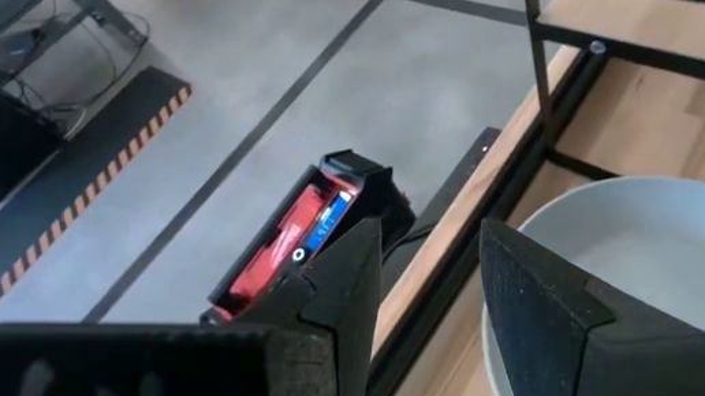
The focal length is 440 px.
[INFO] end effector advance needed to reach the white plate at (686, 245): 0.147 m
[INFO] required vertical end effector shift to the white plate, wrist frame: 0.089 m down
[INFO] the white plate sideways distance from gripper: 0.173 m right
